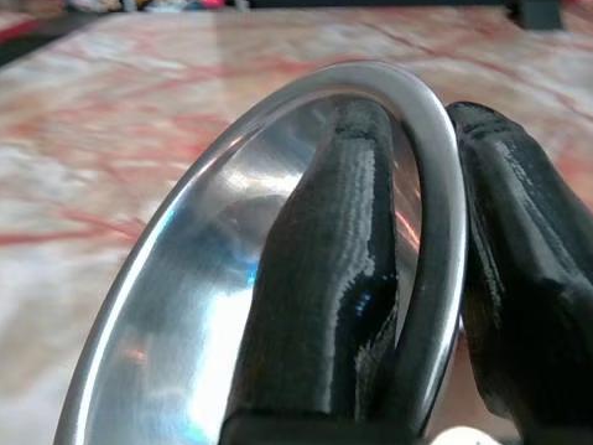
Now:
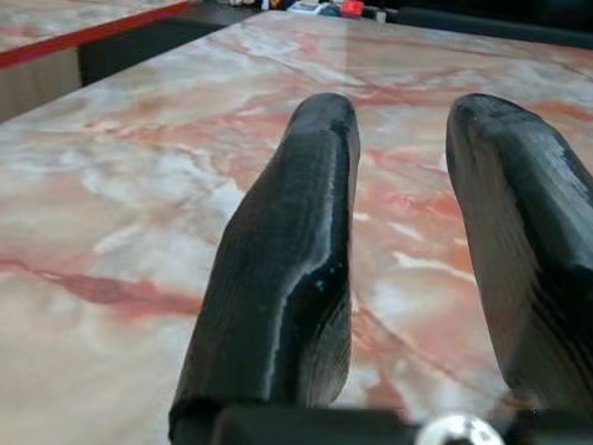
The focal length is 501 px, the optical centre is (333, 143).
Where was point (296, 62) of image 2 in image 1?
[129, 58]
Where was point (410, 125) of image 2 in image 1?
[213, 93]
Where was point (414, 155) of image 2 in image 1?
[212, 115]
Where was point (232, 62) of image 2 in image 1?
[68, 67]
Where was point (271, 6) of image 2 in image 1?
[138, 8]
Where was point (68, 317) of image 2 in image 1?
out of view
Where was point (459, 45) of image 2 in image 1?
[285, 20]
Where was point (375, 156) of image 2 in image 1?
[175, 121]
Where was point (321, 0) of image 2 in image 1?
out of view
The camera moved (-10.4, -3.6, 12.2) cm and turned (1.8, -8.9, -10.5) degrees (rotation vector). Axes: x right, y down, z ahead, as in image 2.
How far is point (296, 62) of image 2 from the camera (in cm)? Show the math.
In image 1: (129, 58)
Lens distortion: small
Corrected for the turn = (129, 58) rotated by (-1.8, 8.9, 10.5) degrees = (232, 51)
Shift in x = 232 - 296 = -64 px
Pixels from centre = 232 - 333 = -101 px
Depth = (focal length * move right - pixels from centre * move ahead) / shift = (501 * (-10.4) - (-101) * 12.2) / (-64) = (-5210.4 - (-1232.2)) / (-64) = -3978.2 / (-64) = 62.2 cm
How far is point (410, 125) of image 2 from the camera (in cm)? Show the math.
In image 1: (213, 93)
Lens distortion: small
Corrected for the turn = (213, 93) rotated by (-1.8, 8.9, 10.5) degrees = (302, 96)
Shift in x = 302 - 410 = -108 px
Pixels from centre = 302 - 333 = -31 px
Depth = (focal length * move right - pixels from centre * move ahead) / shift = (501 * (-10.4) - (-31) * 12.2) / (-108) = (-5210.4 - (-378.2)) / (-108) = -4832.2 / (-108) = 44.7 cm
